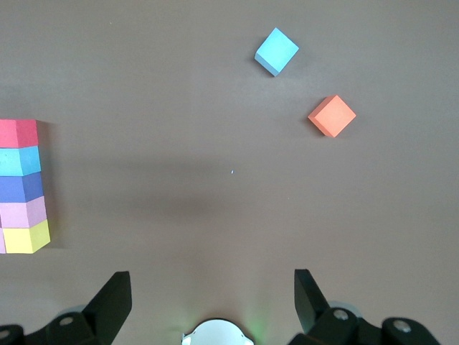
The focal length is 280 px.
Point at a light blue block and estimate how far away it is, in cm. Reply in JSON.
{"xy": [277, 49], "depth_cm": 53.5}
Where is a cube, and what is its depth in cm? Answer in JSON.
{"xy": [332, 115], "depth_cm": 55.6}
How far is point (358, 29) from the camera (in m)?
0.578
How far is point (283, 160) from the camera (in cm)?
63.7
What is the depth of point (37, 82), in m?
0.613
